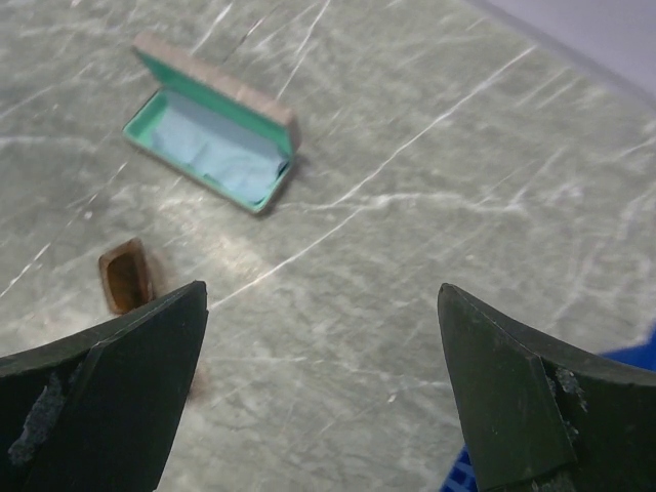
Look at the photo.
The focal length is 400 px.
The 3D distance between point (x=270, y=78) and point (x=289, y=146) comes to 12.3 cm.
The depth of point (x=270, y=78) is 43.6 cm.
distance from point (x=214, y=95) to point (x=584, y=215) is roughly 38.2 cm
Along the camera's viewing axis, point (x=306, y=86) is 43.6 cm out.
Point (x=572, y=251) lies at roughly 40.3 cm from the camera.
